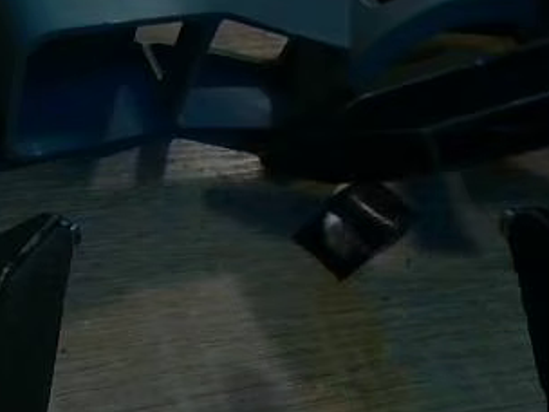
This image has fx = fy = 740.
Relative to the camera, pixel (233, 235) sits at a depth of 175 mm.
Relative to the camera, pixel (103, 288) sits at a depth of 158 mm.
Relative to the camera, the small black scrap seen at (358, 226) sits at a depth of 183 mm.
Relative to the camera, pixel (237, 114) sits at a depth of 182 mm.
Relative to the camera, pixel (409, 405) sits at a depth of 155 mm.
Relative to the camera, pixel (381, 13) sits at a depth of 161 mm.
